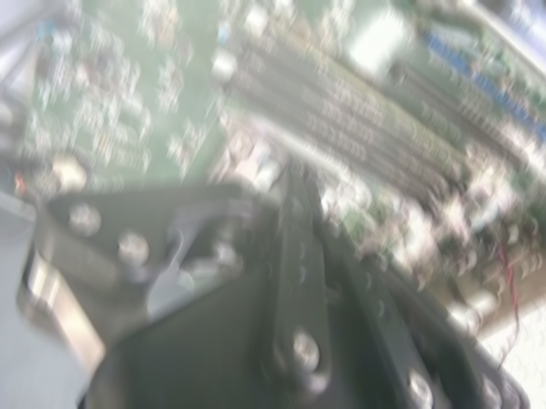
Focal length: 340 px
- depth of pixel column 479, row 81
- I'd say 15.9 centimeters.
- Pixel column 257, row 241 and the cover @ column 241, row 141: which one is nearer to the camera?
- That would be pixel column 257, row 241.
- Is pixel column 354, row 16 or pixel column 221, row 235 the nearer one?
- Pretty sure it's pixel column 221, row 235.
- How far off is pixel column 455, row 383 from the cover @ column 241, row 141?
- Looks like 14.0 centimeters.
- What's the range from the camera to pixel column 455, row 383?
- It's 8.2 centimeters away.
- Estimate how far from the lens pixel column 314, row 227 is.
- About 12.2 centimeters.
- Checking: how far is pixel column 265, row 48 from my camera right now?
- I'd estimate 15.8 centimeters.
